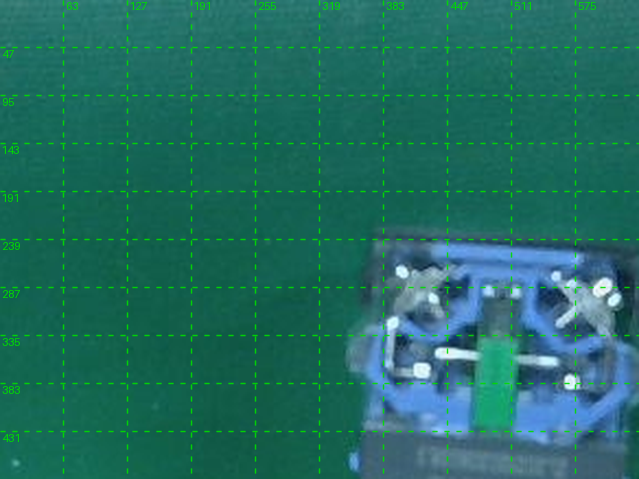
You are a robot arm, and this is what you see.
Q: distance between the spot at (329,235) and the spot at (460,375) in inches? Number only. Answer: 1
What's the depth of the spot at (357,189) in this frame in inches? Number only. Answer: 6
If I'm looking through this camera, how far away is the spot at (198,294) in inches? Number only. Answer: 6
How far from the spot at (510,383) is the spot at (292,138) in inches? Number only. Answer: 2
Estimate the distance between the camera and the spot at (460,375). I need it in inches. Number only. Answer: 5
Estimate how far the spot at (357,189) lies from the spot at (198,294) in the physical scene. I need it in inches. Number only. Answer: 1
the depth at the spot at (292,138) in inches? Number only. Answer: 6
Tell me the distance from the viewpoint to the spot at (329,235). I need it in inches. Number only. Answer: 6
